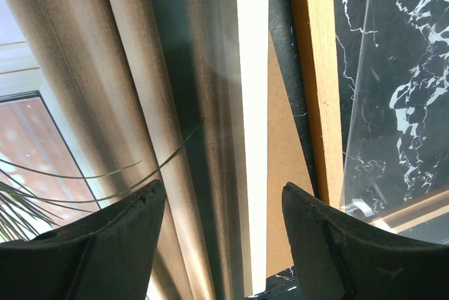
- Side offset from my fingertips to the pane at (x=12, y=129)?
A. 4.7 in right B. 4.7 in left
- B.
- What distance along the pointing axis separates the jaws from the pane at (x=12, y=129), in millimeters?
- 25 mm
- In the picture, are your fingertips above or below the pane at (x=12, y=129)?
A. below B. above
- A.
